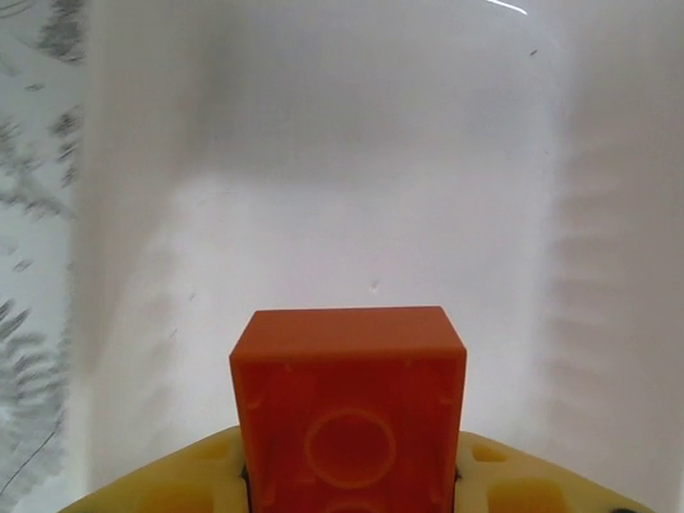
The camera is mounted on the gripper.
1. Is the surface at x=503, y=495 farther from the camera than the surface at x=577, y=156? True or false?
false
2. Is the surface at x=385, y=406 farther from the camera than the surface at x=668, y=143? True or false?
false
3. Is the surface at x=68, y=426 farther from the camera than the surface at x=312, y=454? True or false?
true
